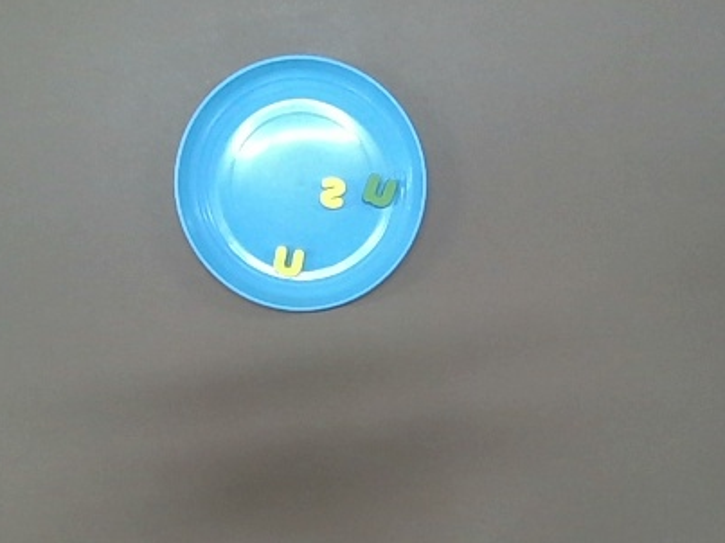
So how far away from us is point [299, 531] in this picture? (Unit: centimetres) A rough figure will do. about 61 centimetres
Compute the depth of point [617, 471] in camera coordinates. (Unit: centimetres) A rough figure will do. about 62 centimetres
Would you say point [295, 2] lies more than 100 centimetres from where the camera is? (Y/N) N
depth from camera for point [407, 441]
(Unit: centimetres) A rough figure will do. about 60 centimetres
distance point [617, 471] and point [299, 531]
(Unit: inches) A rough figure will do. about 11 inches
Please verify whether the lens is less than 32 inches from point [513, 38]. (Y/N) Y
